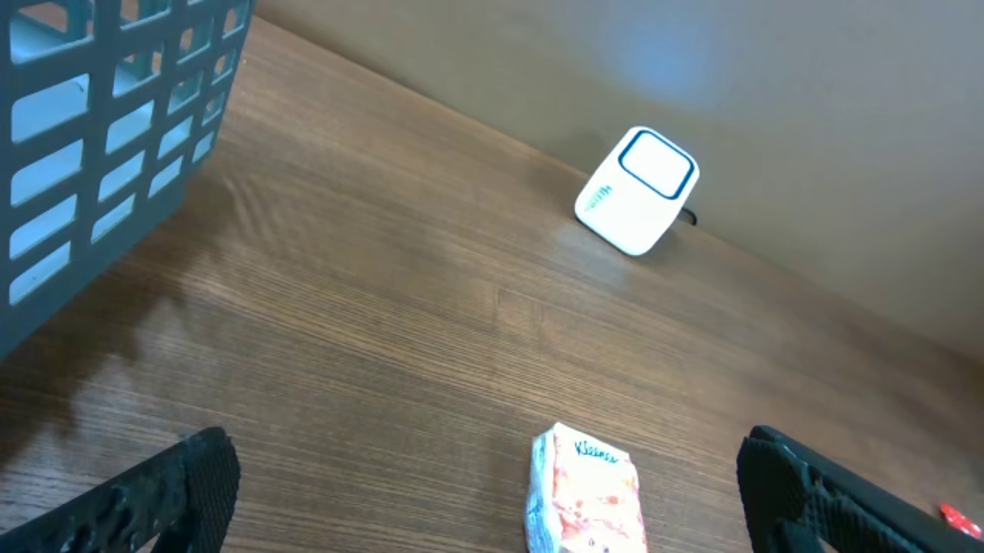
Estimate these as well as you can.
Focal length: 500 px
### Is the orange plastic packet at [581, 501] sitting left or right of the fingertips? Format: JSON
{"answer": "right"}

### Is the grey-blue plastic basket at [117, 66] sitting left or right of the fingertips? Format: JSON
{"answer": "left"}

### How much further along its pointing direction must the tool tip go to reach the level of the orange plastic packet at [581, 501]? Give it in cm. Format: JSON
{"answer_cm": 9.6}

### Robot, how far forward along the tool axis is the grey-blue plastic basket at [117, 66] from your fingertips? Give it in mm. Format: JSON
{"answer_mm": 92}

